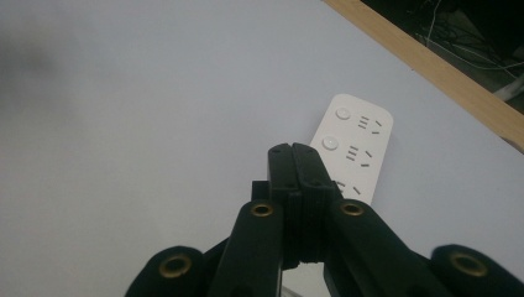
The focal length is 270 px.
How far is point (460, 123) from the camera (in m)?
0.33
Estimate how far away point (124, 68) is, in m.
0.33
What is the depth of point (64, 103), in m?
0.29
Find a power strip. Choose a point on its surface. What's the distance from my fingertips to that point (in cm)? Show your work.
Where the fingertips would meet: pixel (282, 164), depth ≈ 11.2 cm
Power strip: pixel (354, 133), depth ≈ 26.3 cm
Ahead = object depth - fingertip depth = 26.3 - 11.2 = 15.1 cm
Right of the fingertips ≈ 8.2 cm
Down from the fingertips ≈ -2.1 cm
Distance = √(ahead² + right² + down²) = √(15.1² + 8.2² + (-2.1)²) = 17.3 cm
